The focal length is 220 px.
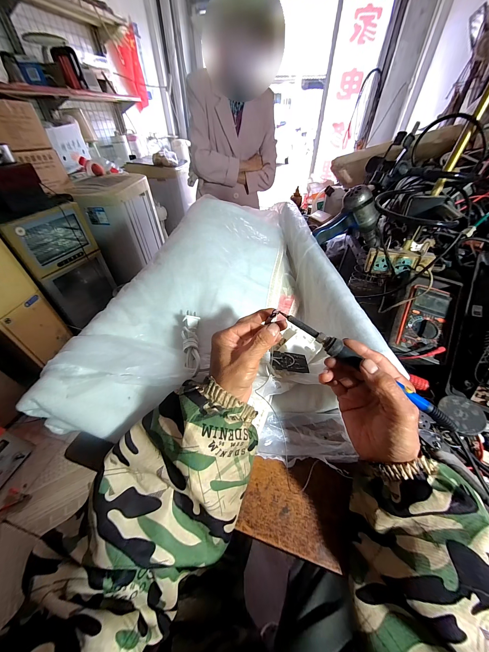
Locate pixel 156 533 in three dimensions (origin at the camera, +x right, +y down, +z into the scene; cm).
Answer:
(-9.0, 21.2, 22.9)

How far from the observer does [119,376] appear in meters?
0.305

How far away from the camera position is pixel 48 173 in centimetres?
144.1

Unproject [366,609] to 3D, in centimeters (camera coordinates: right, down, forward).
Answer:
(12.7, 29.6, 23.3)

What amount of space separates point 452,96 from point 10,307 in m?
3.154

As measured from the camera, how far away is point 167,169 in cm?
192.2

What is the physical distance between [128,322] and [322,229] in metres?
0.462

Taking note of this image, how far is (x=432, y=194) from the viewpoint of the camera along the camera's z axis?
1.495ft

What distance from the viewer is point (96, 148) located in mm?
1955

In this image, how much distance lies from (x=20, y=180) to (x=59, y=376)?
129.5 cm

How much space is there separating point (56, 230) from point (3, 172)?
418 mm

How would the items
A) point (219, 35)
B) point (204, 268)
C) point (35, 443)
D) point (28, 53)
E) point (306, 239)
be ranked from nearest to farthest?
point (204, 268) → point (306, 239) → point (219, 35) → point (35, 443) → point (28, 53)

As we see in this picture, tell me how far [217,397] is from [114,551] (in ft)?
0.550

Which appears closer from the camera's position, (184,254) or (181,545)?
(181,545)

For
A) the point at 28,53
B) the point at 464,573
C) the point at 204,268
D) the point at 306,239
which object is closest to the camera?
the point at 464,573

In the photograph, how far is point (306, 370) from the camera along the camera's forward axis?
1.208 ft

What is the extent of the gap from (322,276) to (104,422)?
43.1cm

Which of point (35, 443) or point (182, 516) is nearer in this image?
point (182, 516)

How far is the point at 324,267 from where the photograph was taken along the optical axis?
45.3 cm

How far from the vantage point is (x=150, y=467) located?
0.241 metres

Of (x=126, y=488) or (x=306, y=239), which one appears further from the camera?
(x=306, y=239)

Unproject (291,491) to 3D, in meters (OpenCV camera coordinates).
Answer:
(0.064, 0.228, 0.308)

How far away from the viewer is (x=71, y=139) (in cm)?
159.7
